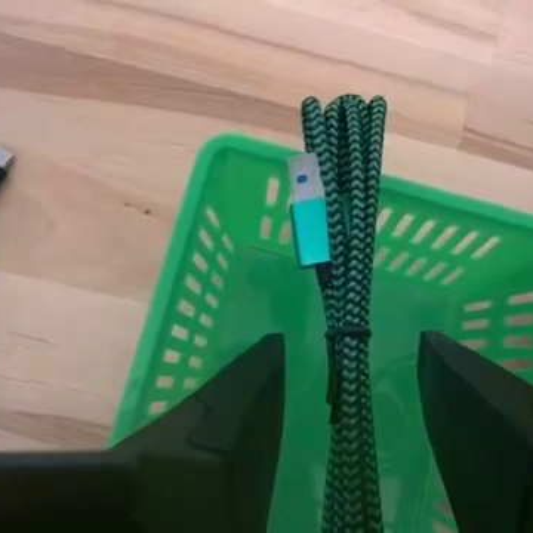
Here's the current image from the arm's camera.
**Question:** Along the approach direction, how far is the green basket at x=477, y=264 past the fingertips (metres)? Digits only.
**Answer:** 0.059

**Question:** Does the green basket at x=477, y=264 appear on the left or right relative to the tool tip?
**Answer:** right

